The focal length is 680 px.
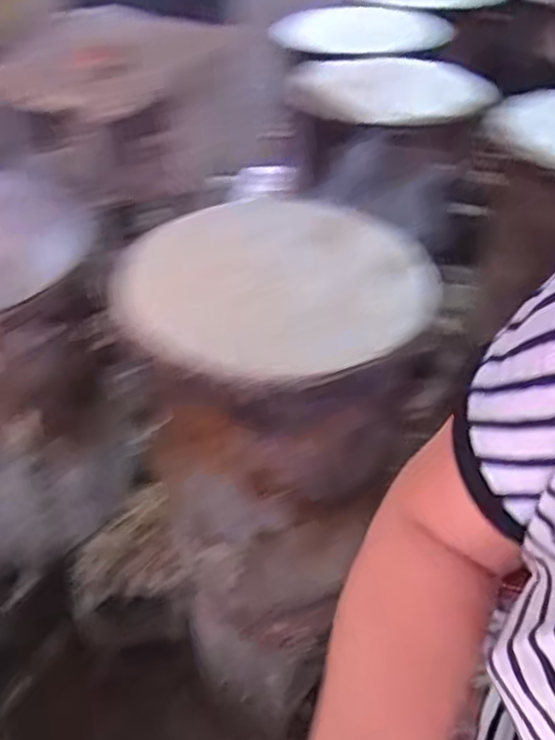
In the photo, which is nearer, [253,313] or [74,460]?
[253,313]

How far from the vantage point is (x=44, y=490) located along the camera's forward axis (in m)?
1.00

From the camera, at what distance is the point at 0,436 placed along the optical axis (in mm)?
894

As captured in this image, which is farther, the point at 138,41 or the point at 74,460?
the point at 138,41

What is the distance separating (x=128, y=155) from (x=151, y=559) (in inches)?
28.48

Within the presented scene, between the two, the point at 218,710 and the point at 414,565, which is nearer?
the point at 414,565

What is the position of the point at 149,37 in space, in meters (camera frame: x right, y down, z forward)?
(-0.228, -0.590, 1.192)

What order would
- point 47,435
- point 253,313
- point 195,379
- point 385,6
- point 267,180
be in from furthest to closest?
point 267,180 → point 385,6 → point 47,435 → point 253,313 → point 195,379

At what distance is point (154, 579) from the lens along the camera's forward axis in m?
1.09

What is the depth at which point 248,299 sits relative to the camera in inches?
32.55

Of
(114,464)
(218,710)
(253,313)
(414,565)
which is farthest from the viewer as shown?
(218,710)

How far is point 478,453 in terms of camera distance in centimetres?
34.0

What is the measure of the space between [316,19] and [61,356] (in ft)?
4.42

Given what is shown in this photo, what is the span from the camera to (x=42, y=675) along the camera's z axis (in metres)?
1.16

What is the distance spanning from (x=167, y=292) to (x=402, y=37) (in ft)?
4.70

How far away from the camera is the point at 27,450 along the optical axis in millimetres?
939

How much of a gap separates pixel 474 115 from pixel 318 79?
0.36 metres

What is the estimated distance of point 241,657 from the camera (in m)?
1.03

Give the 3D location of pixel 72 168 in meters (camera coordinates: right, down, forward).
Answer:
(-0.368, -0.361, 1.204)

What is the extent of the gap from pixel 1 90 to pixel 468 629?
105.1 cm

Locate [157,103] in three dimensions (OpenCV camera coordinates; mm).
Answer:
(-179, -397, 1004)

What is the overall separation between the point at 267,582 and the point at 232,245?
1.606ft

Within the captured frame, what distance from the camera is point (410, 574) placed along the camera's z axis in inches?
15.13
